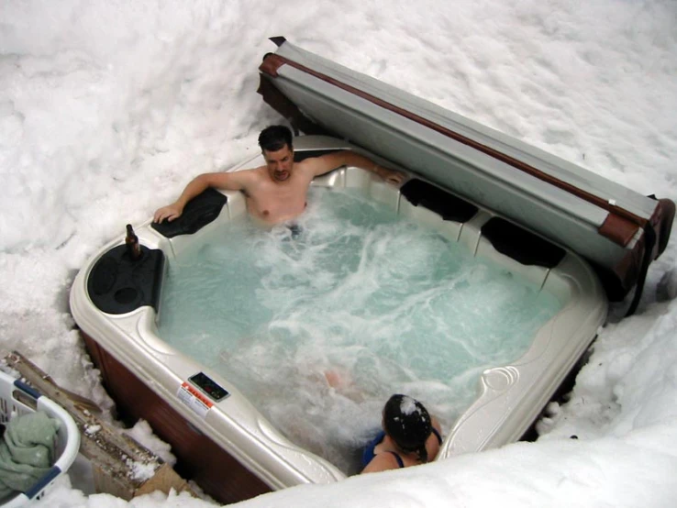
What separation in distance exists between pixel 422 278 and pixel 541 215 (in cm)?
63

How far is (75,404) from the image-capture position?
1.99m

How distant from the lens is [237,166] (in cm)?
281

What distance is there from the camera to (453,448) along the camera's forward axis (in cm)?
180

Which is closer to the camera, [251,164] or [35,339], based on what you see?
[35,339]

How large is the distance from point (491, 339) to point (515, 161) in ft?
2.30

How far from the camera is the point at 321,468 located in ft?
5.80

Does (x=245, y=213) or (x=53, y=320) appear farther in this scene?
(x=245, y=213)

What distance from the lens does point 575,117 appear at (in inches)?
112

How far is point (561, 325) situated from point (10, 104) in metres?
2.26

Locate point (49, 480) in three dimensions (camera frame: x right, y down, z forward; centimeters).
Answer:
(-79, 62, 166)

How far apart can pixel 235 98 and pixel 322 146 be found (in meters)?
0.52

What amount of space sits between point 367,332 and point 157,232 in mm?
951

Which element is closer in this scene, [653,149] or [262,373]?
[262,373]

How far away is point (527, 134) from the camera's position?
2910mm

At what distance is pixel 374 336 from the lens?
2.39 metres

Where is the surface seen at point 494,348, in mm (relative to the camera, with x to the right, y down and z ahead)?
(599, 363, 2316)

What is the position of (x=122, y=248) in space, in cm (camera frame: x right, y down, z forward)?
(-85, -2, 239)

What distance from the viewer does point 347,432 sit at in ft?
6.79

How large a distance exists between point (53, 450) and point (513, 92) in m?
2.49

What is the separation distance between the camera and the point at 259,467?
1.83m
